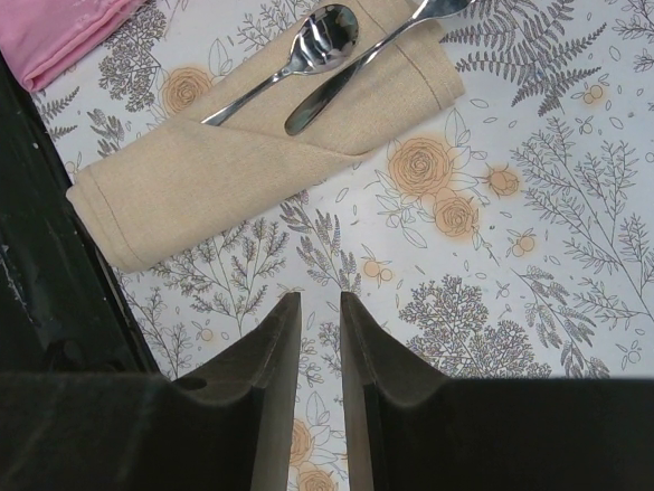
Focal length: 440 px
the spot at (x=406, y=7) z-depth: 27.5 cm.
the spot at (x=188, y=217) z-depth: 29.1 cm.
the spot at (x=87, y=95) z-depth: 31.7 cm.
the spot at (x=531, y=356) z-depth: 30.3 cm.
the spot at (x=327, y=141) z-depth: 27.9 cm.
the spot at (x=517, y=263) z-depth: 30.0 cm.
